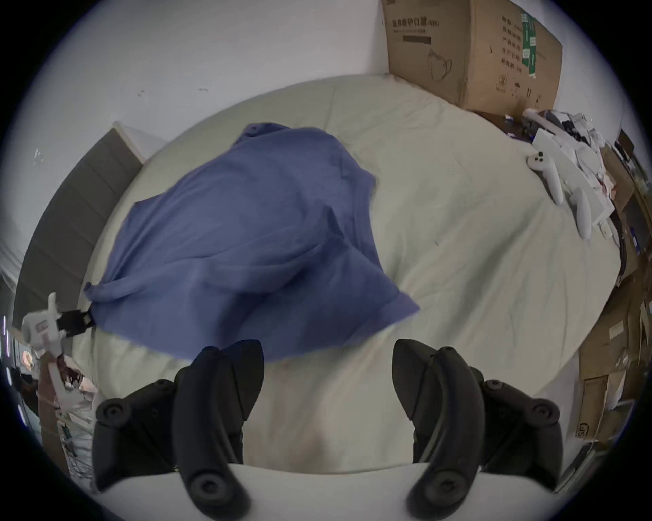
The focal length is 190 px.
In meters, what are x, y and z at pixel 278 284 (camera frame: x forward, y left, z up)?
(0.195, 0.049, -0.024)

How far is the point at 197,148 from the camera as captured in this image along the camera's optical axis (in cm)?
43.9

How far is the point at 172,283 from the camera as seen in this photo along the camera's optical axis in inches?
8.65

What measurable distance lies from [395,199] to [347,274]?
10.5 cm

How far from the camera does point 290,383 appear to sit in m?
0.135

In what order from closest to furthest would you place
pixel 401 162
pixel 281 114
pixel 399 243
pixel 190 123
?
pixel 399 243 < pixel 401 162 < pixel 281 114 < pixel 190 123

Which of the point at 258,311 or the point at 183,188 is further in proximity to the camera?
the point at 183,188

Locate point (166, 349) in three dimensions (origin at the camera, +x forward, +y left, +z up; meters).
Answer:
(0.178, 0.209, -0.117)

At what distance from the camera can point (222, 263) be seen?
0.688 feet

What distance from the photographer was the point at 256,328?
6.96 inches

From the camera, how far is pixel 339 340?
0.149m

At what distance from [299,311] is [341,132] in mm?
310

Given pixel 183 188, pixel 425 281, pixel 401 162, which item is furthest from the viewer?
pixel 183 188

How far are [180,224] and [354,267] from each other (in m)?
0.285

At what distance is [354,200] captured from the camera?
0.210 m

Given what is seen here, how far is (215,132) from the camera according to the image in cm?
47.4

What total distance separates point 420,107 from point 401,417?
1.906 feet

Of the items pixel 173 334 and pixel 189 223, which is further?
pixel 189 223

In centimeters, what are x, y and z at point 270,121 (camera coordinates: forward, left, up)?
(39.3, 14.0, 35.2)

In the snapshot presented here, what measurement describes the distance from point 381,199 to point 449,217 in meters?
0.081

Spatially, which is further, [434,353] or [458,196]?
[458,196]

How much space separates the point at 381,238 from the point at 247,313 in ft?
0.522

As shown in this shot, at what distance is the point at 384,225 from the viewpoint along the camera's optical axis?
0.191 m
